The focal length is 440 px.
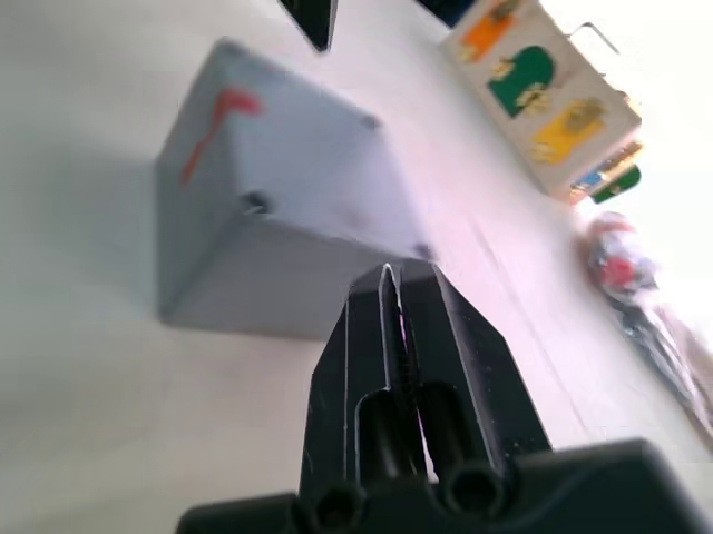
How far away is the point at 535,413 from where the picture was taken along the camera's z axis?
0.198 ft

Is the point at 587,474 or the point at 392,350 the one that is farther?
the point at 392,350

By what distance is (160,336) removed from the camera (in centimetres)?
11.6

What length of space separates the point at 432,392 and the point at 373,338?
1.4 cm

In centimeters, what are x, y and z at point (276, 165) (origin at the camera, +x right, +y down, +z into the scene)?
(-2.2, -2.6, 11.5)

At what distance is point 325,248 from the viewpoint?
0.375 ft

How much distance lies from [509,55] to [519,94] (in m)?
0.04

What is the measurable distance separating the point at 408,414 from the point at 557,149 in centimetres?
46.0

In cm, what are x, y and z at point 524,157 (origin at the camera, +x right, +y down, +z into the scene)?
(17.8, -11.9, 48.2)

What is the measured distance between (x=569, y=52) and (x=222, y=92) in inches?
17.09

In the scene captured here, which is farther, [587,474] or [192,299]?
[192,299]

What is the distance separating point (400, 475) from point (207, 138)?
101 millimetres

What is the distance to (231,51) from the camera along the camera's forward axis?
13.4cm

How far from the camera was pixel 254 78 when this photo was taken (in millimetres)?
134

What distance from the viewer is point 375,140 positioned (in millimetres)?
163

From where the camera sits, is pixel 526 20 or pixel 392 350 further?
pixel 526 20

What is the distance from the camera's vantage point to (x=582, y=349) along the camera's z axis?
32.0 centimetres

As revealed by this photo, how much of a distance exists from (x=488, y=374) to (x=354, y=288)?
43mm

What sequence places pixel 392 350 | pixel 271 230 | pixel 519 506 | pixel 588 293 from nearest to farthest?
pixel 519 506, pixel 392 350, pixel 271 230, pixel 588 293

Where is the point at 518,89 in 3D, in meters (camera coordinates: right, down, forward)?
(0.169, -0.191, 0.475)

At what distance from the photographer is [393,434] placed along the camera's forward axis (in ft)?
0.21

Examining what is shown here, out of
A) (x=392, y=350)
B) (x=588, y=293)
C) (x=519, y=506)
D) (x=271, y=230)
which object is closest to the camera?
(x=519, y=506)

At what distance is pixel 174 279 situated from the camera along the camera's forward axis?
11.8 centimetres
